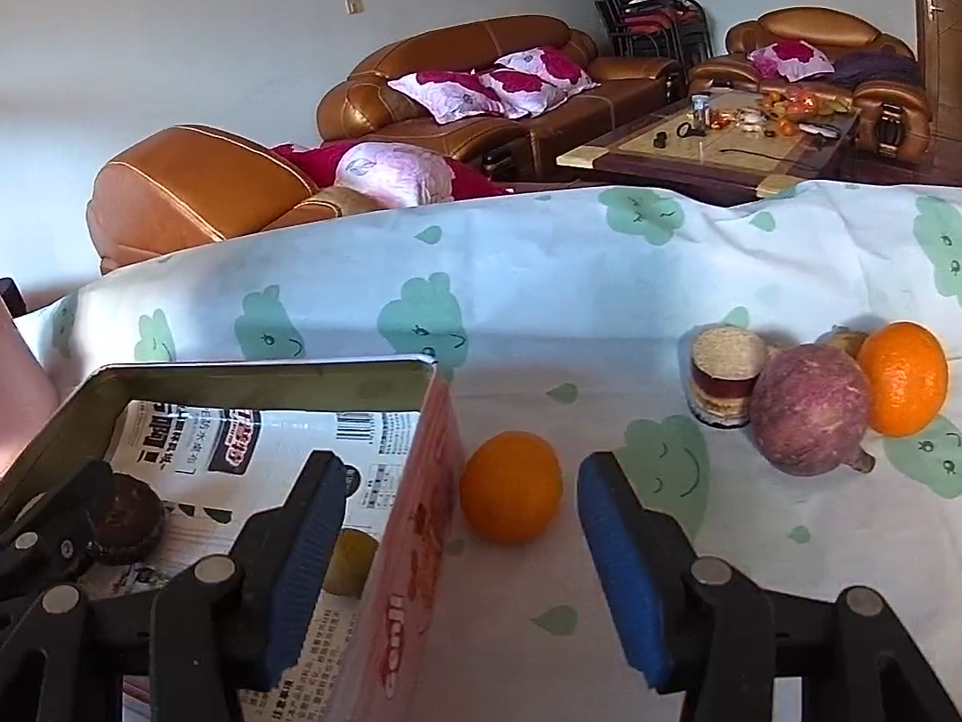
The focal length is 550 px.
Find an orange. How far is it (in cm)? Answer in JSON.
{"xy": [508, 487], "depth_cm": 17.5}
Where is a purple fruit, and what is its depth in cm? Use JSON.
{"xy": [810, 402], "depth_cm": 15.4}
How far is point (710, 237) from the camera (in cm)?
23.4
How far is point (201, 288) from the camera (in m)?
0.308
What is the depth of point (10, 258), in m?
1.663
